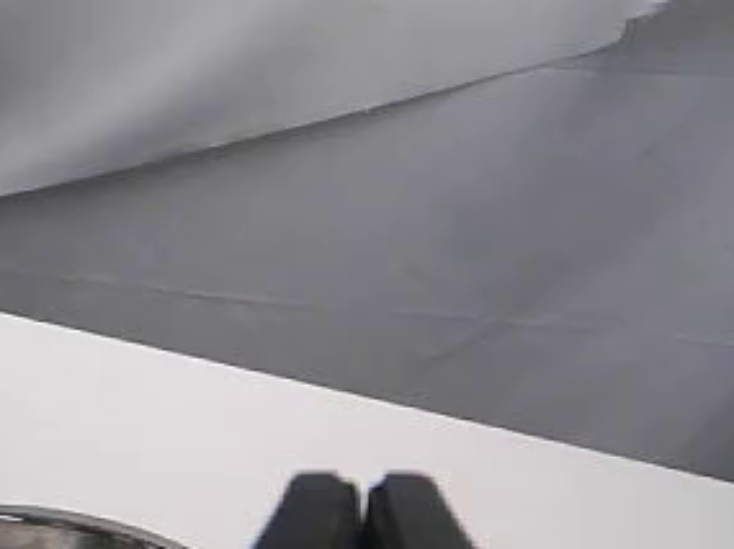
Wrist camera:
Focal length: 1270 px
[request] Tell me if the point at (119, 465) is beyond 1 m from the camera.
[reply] No.
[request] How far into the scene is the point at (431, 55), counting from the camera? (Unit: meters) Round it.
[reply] Along the camera's viewing axis, the point at (431, 55) is 1.2 m out.
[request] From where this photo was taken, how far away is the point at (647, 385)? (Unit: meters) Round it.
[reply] The z-distance from the camera to the point at (647, 385) is 1.2 m.
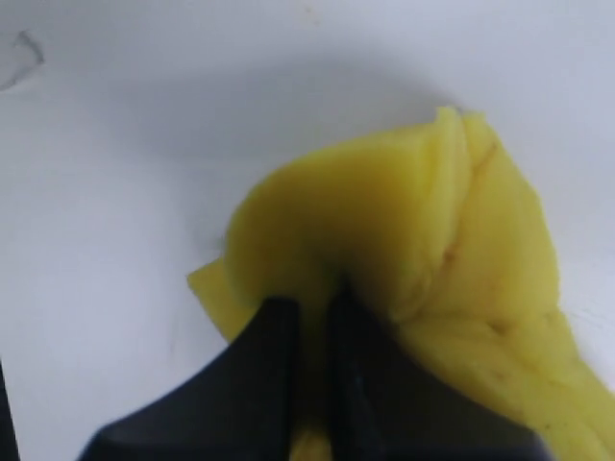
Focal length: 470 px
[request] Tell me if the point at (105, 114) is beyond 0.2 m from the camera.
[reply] No.
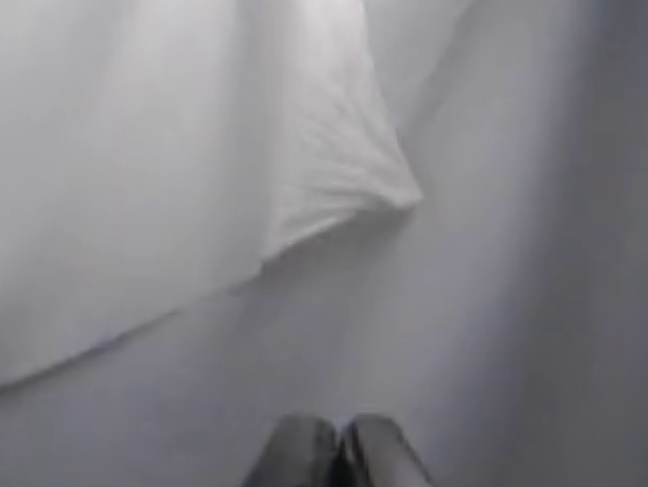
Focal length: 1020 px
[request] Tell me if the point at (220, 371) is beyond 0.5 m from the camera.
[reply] Yes.
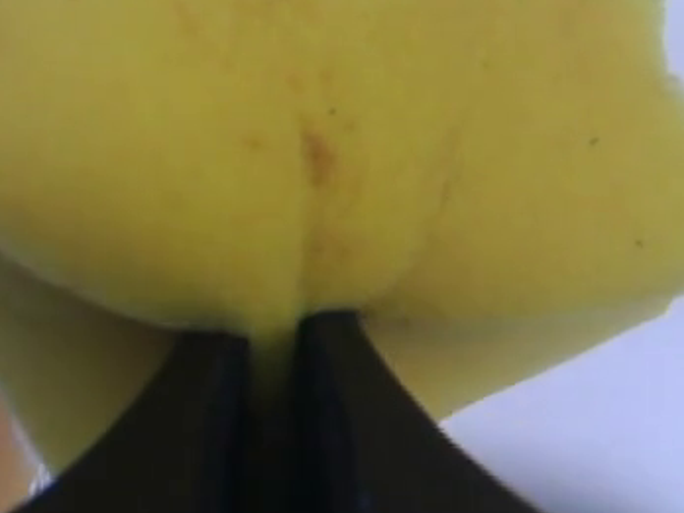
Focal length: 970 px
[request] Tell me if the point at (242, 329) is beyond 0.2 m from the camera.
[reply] No.
